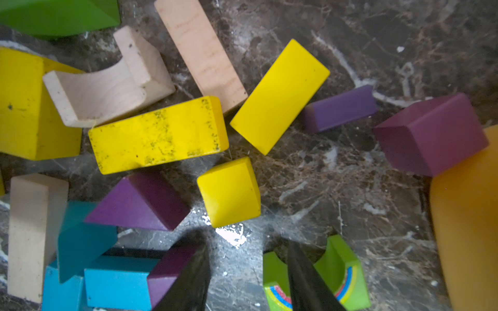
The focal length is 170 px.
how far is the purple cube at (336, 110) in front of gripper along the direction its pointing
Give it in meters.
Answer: 0.028 m
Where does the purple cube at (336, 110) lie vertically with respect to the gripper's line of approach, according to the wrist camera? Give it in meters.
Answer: 0.066 m up
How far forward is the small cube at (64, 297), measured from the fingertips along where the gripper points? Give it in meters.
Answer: 0.008 m
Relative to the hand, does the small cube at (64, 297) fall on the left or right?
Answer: left
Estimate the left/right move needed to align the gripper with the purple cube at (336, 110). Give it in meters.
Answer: 0.045 m right
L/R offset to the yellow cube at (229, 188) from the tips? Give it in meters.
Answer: 0.011 m left
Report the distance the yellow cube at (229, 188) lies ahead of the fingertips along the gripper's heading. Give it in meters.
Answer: 0.017 m
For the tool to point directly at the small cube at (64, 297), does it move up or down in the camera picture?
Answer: down
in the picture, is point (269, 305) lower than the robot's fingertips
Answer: yes
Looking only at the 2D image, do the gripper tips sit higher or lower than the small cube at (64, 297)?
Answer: higher
